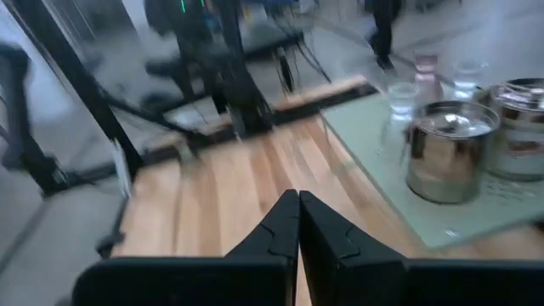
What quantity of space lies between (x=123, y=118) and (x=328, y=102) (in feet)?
1.967

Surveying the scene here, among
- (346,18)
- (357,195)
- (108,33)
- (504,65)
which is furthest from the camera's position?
(346,18)

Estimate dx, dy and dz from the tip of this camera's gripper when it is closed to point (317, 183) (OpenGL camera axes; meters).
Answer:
(0.088, -0.044, -0.491)

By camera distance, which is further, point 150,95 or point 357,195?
point 150,95

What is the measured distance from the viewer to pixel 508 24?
9.550 feet

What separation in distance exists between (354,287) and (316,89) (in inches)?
36.49

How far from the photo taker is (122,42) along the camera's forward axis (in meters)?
3.751

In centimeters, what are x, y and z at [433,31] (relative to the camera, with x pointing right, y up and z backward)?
(194.0, 147.8, -326.7)

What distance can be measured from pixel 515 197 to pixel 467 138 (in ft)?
0.352

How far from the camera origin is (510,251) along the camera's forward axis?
39.9 cm

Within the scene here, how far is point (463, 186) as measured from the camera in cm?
29.3

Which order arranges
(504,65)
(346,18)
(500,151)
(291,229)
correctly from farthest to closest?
(346,18) > (504,65) > (500,151) > (291,229)

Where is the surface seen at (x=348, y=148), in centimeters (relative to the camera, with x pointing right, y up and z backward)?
(11.9, 1.0, -43.0)

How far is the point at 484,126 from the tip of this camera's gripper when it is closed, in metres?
0.257

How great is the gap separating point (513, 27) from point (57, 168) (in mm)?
3963

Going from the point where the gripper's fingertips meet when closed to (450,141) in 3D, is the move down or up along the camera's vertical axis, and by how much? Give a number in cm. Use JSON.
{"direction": "up", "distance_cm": 3.1}

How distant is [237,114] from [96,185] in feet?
1.532

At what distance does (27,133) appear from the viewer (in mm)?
703

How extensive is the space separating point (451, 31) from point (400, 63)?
3.266 ft

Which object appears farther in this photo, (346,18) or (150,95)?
(346,18)

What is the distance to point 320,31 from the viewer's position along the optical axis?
4.190 metres

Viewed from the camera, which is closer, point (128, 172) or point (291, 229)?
point (291, 229)

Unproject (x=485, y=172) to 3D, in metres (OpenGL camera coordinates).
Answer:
(0.260, -0.022, -0.331)

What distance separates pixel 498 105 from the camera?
0.290 m

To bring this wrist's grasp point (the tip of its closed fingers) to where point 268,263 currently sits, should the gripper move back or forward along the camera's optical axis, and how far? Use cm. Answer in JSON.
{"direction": "back", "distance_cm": 7.3}

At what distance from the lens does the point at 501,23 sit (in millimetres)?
2971

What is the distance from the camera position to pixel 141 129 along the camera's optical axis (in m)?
0.866
